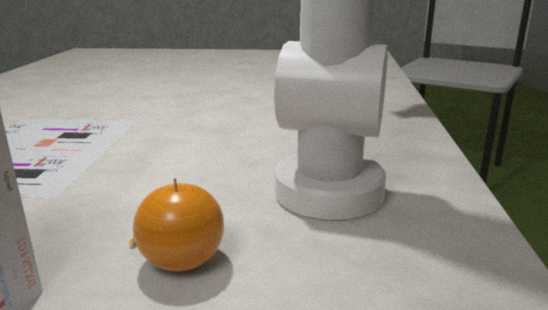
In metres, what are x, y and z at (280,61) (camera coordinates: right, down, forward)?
(0.007, -0.095, 0.472)

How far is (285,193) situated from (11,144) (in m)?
0.46

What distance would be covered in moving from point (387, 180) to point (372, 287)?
215 millimetres

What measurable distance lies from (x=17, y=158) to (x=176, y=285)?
39.7 cm

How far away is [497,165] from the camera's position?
2159mm

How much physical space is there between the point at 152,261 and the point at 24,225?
0.338ft

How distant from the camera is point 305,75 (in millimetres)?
461

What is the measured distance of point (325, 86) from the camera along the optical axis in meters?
0.46

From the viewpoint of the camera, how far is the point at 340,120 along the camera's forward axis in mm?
467

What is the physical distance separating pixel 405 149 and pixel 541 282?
308mm

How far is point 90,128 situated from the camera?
2.543ft

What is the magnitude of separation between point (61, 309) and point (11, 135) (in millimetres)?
480

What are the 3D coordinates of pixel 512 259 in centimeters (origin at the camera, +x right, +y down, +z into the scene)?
(21.8, 9.6, 43.1)

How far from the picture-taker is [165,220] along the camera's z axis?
38.0cm

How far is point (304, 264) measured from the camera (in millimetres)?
425

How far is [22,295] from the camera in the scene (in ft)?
1.21

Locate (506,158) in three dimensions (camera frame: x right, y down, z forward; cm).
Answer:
(111.0, 1.7, 224.5)

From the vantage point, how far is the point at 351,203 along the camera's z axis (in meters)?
0.49
